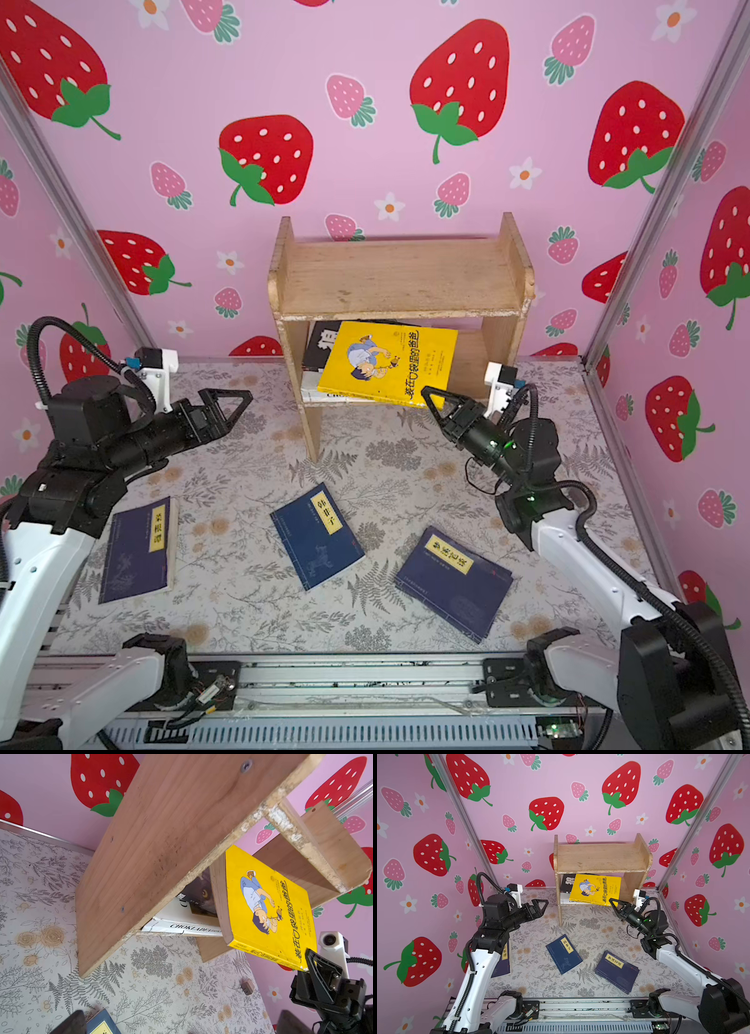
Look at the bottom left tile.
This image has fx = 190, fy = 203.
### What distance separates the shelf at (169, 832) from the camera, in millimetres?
The camera is 224 mm from the shelf at (169, 832).

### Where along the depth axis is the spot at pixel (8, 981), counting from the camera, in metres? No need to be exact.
Close to 0.31 m.

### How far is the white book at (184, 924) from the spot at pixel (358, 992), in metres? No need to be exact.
About 0.28 m apart.

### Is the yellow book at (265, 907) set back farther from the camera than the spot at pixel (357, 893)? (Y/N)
N.

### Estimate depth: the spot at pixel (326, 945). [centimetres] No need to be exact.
About 37 cm from the camera.

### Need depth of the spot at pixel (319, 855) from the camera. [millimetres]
About 238 mm from the camera.

